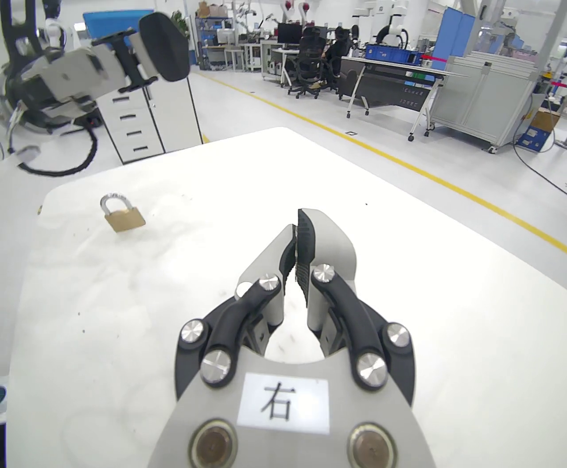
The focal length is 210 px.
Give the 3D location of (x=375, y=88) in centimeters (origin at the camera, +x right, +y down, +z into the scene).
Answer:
(132.8, -185.6, 287.5)

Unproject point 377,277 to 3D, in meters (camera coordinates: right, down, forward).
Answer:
(0.121, 0.070, 0.259)

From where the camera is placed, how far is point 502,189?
5.558 ft

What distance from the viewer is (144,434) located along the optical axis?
15.3 centimetres

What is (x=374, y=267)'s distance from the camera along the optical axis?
27.1cm

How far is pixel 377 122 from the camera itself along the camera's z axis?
2983 millimetres

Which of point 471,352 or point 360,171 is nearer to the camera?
point 471,352

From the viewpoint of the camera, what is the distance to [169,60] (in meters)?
0.207

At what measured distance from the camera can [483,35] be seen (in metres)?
2.103

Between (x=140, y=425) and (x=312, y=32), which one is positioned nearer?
(x=140, y=425)

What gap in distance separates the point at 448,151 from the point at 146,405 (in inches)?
117.86

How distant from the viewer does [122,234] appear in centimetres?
32.9

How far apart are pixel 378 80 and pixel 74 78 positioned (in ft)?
11.576

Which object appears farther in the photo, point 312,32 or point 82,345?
point 312,32

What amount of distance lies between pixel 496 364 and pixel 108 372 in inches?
14.84

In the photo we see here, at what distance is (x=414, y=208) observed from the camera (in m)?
0.357

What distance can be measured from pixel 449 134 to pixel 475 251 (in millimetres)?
3194
